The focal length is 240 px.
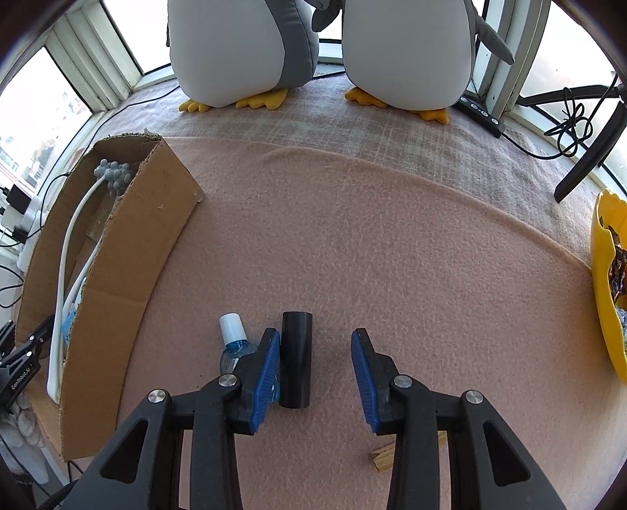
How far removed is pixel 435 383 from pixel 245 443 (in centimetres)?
12.0

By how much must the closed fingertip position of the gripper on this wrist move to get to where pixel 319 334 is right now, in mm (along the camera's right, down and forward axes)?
(1, -2, 5)

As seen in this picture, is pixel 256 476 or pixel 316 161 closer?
pixel 256 476

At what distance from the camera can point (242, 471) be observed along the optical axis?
11.1 cm

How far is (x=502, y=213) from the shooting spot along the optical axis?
0.469ft

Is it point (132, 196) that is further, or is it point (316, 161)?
point (316, 161)

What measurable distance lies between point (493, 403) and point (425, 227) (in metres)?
0.128

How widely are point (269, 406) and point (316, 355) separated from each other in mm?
42

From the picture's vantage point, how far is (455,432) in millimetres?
59

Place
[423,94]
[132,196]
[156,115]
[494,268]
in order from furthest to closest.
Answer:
[156,115], [423,94], [494,268], [132,196]

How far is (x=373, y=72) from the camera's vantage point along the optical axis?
0.504 feet

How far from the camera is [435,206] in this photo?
151 millimetres

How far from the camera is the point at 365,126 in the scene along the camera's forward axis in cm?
18.2

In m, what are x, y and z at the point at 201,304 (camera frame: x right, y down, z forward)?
(-0.075, 0.021, 0.147)

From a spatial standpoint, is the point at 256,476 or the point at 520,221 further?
the point at 520,221

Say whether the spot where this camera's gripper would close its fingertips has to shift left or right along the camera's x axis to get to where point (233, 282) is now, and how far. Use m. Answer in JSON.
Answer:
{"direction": "left", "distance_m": 0.053}

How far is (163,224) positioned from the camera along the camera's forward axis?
141 millimetres

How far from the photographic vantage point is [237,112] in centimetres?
21.1

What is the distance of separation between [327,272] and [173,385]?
13.0 cm

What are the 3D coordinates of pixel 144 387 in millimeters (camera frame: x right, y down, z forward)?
(-127, 85, 132)

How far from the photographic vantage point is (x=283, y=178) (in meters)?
0.169

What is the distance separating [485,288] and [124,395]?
279 millimetres

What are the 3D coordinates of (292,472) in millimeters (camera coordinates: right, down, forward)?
(-14, 121, 109)

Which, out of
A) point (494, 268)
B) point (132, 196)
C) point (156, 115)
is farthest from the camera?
point (156, 115)

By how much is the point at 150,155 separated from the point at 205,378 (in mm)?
142

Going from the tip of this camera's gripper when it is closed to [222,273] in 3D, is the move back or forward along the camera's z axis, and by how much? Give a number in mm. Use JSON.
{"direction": "forward", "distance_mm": 22}

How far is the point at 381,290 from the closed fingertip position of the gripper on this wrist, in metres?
0.047
